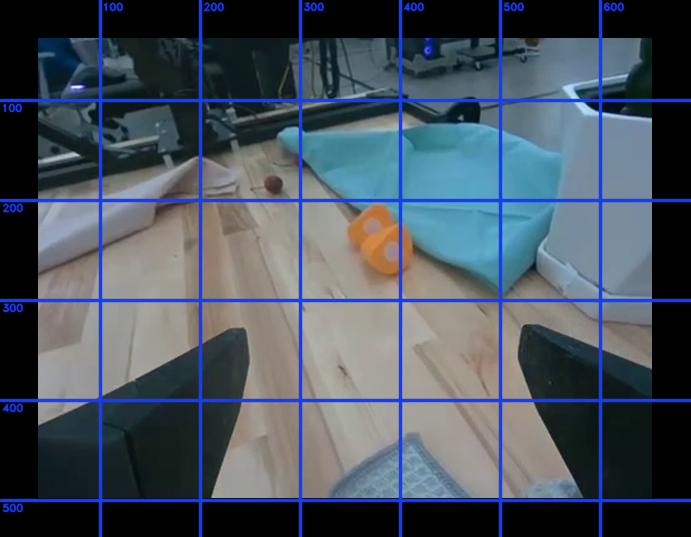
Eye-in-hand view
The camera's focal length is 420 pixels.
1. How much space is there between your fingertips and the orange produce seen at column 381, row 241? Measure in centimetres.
It's 25.1 centimetres.
